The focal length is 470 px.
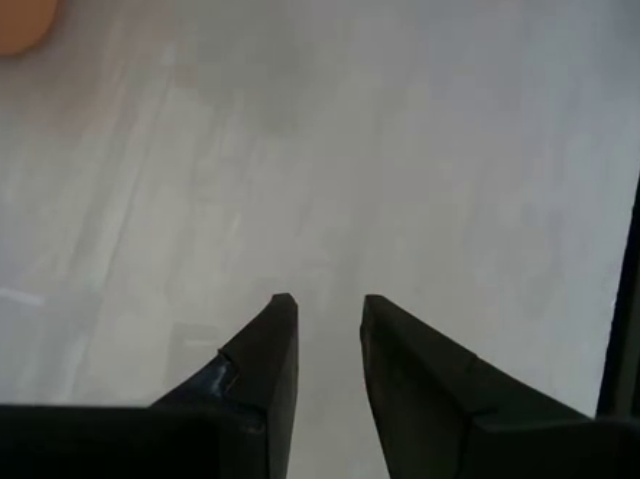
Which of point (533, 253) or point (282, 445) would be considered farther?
point (533, 253)

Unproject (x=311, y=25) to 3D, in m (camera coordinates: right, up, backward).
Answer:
(-0.005, 0.100, -0.217)

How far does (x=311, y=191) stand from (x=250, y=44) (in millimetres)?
75

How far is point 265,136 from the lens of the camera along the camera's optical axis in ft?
0.68

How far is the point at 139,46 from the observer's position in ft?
0.68

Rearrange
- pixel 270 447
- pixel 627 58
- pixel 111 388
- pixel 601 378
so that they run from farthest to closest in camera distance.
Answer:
pixel 627 58
pixel 601 378
pixel 111 388
pixel 270 447

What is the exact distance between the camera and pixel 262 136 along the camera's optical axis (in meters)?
0.21

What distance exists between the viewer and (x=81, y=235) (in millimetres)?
193

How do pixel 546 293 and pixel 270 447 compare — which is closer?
pixel 270 447

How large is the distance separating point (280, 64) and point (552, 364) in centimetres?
17.6

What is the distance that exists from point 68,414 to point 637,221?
24.4 cm

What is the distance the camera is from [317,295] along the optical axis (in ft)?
0.66

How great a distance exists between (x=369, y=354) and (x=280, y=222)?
11.6cm

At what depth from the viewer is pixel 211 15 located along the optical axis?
21.3cm

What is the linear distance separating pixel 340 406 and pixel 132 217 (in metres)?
0.12

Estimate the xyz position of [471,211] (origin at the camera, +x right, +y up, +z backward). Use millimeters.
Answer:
(65, 12, -212)

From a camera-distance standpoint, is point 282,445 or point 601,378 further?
point 601,378

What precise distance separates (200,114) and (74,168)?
61 mm

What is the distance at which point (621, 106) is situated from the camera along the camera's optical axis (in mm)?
226

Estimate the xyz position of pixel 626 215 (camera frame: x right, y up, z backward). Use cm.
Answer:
(13.3, 1.1, -21.8)

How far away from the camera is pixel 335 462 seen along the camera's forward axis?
0.19 metres

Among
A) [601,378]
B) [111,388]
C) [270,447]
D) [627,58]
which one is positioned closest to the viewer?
[270,447]

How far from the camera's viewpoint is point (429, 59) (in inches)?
8.66
